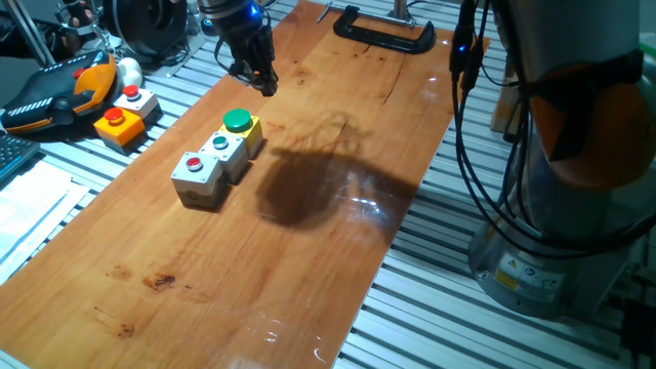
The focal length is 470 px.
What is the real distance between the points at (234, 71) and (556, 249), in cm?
55.0
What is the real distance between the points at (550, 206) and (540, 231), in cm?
3.7
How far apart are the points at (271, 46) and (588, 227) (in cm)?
57.2
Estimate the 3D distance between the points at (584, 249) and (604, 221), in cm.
4.6
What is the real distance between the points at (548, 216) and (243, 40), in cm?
52.6
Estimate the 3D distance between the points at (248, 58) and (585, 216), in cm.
55.4
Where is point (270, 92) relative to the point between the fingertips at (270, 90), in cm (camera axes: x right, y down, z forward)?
0.2, 0.7, -1.5
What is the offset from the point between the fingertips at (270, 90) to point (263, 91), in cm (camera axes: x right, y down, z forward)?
-0.8, 0.6, -1.9
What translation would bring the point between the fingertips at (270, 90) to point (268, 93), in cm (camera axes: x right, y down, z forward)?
-0.1, 0.9, -2.0
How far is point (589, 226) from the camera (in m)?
0.65
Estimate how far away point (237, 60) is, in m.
0.75
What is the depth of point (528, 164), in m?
0.69
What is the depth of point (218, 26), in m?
0.72
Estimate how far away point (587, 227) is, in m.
0.65
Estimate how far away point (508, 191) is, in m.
0.71
